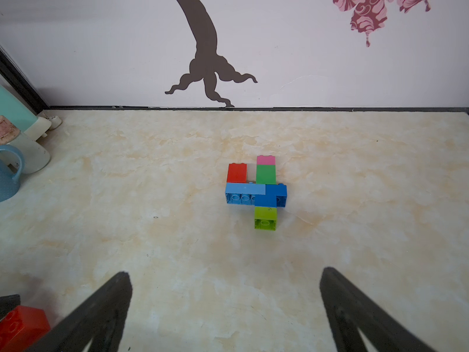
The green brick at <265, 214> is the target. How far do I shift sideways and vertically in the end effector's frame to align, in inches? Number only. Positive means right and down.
2.2, 3.6

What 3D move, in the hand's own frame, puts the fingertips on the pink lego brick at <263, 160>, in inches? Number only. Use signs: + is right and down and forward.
2.5, 2.1, 10.0

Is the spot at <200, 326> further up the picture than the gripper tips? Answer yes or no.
No.

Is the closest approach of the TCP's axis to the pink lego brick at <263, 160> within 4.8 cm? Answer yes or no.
No.

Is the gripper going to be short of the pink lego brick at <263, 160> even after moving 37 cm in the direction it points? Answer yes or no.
No.

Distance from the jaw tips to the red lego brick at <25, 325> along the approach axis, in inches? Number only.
2.5

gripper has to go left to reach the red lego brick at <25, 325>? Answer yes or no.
Yes.

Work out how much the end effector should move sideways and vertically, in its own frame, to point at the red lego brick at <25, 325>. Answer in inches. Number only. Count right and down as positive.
-9.2, 6.5

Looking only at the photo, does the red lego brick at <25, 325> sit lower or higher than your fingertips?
Lower.

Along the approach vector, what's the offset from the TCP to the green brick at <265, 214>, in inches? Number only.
6.5

